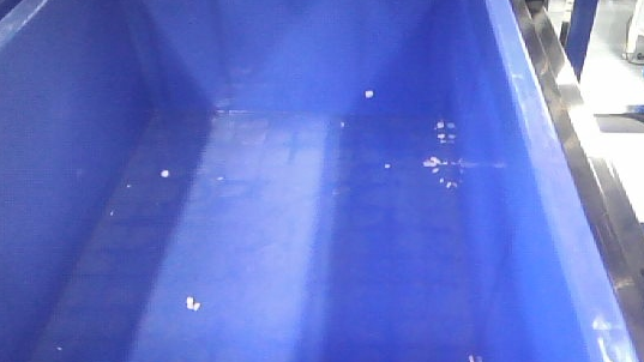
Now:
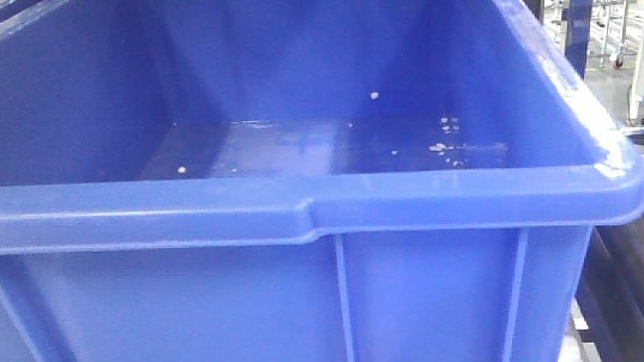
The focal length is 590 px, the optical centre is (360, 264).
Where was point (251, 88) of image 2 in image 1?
[239, 78]
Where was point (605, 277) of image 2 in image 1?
hidden
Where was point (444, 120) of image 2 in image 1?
[440, 125]
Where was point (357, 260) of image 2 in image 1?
out of view
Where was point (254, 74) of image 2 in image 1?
[243, 65]
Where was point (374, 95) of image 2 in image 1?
[369, 93]
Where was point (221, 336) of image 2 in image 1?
out of view
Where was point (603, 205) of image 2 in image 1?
out of view
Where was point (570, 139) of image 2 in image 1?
[571, 321]
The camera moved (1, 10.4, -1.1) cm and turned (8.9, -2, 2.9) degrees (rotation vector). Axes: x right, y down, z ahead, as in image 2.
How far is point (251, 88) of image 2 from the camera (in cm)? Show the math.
In image 1: (239, 78)
Lens distortion: small
With the camera's turn undone = (239, 78) rotated by (-8.9, 2, -2.9) degrees = (258, 181)
Parallax in y = 181 - 88 = 93 px
Pixels from centre = 181 - 264 = -83 px
Depth = (focal length × move down - pixels from centre × move ahead) / parallax = (590 × 10.4 - (-83) × (-1.1)) / 93 = (6136 - 91.3) / 93 = 6044.7 / 93 = 65.0 cm
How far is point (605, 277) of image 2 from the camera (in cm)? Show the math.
In image 1: hidden, so can't triangulate
Depth by eye ≈ 43.5 cm
